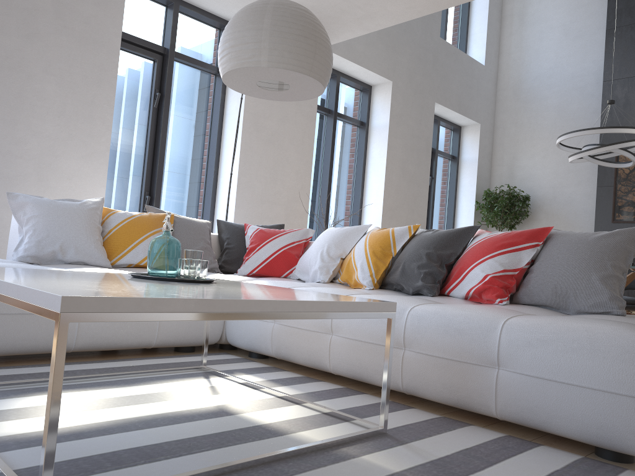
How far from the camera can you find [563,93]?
27.3 feet

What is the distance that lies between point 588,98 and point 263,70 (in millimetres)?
6950

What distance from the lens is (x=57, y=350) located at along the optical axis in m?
1.08

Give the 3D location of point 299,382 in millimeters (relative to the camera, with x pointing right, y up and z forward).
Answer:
(-83, -653, 2490)

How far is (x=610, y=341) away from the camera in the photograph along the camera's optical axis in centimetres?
173

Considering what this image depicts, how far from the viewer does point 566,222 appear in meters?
8.10

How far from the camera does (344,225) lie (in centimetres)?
723

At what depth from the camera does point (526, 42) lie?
8810 millimetres

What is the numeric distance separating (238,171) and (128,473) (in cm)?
430

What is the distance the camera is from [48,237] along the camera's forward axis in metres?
3.07

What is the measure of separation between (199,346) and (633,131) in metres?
4.50

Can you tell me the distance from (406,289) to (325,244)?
717mm

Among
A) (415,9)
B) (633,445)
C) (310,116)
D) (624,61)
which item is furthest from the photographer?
(624,61)

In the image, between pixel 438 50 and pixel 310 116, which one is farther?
pixel 438 50

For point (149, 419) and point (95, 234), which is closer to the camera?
point (149, 419)

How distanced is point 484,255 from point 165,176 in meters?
3.58

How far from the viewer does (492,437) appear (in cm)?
188

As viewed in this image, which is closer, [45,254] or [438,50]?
[45,254]

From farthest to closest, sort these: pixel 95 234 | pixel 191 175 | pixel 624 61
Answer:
pixel 624 61, pixel 191 175, pixel 95 234

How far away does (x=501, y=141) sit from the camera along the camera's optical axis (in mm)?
8941

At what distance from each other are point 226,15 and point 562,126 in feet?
17.6

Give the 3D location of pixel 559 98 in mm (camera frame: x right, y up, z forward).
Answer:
(3672, 2111, 8338)

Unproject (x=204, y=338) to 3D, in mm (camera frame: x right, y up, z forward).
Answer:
(-528, -470, 2579)
